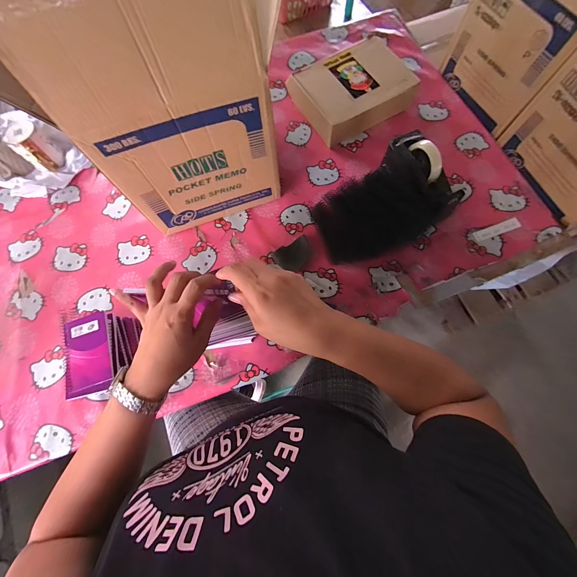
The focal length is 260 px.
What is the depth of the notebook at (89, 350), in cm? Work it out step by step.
Edge pixels: (87, 315), (90, 396)
True size ≈ 15.0 cm
Size in the image = √((90 - 87)² + (396 - 315)²) = 81 px
Distance = focal length × true size / size in the image = 260 × 15.0 / 81 = 48.1 cm
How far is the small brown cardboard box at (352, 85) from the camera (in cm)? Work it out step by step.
Edge pixels: (304, 117), (405, 64)
True size ≈ 30.8 cm
Size in the image = √((405 - 304)² + (117 - 64)²) = 114 px
Distance = focal length × true size / size in the image = 260 × 30.8 / 114 = 70.2 cm
